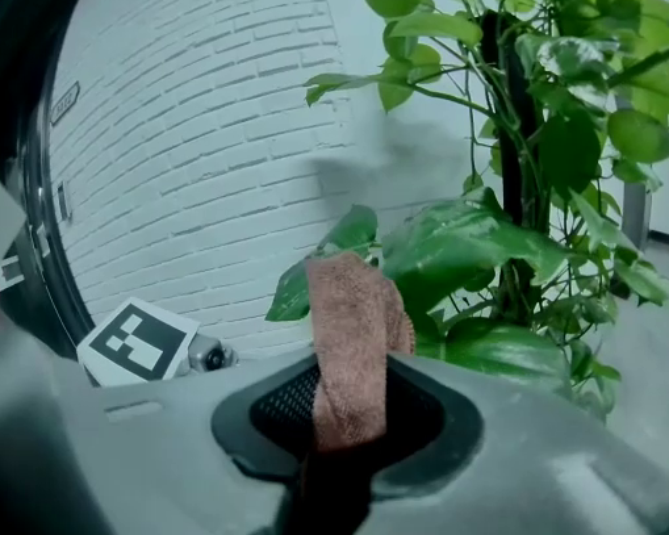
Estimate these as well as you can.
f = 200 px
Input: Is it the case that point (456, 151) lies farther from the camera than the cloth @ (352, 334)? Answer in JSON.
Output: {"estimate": true}
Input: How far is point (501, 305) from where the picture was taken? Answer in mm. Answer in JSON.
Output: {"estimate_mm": 275}
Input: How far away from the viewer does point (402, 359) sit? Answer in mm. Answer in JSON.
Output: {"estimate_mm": 86}
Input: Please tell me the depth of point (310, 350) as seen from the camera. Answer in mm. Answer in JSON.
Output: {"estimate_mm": 94}
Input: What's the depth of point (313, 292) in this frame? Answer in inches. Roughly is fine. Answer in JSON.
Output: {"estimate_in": 4}
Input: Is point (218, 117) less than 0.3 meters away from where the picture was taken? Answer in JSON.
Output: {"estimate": false}
